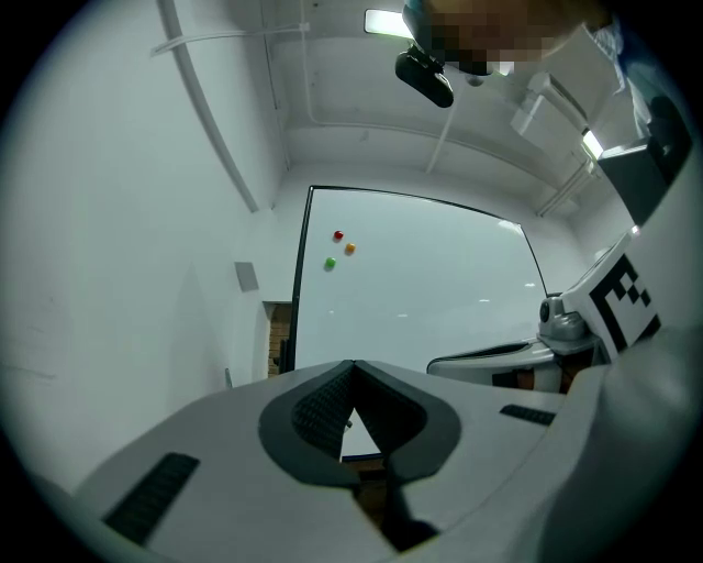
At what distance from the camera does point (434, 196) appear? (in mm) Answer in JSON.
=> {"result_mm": 1526}
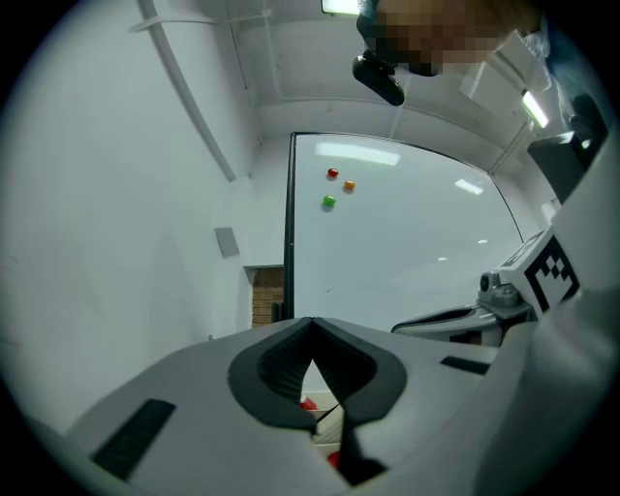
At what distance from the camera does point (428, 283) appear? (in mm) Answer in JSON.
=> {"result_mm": 264}
